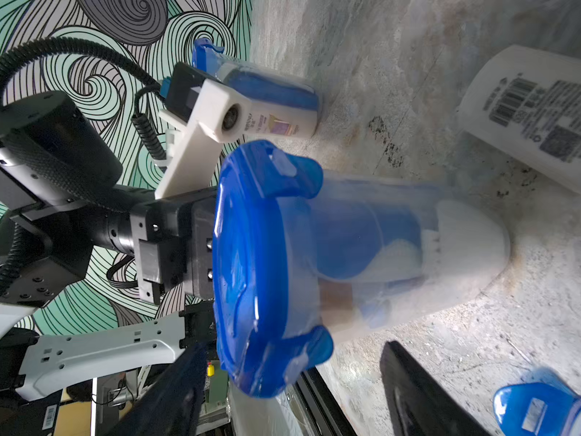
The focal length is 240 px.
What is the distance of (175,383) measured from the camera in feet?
0.248

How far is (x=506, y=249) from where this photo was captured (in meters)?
0.134

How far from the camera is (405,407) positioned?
0.265 feet

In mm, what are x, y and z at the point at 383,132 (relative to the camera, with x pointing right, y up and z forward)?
(81, 70, 215)

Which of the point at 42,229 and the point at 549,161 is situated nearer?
the point at 549,161

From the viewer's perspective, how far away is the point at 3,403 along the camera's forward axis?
0.979ft

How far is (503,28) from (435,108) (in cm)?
4.9

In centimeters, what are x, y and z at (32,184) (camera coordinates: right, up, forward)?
(-17.7, 2.1, 16.6)

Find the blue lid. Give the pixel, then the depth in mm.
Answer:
(254,264), 72 mm

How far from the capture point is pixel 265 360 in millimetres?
75

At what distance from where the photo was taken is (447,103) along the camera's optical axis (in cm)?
16.5

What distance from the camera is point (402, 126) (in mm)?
198

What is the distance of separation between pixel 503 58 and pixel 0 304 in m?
0.391

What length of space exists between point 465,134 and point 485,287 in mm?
88

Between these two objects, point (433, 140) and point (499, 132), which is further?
point (433, 140)

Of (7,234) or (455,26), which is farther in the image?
(7,234)

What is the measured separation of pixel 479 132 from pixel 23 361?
530mm

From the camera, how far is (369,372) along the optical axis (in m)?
0.232
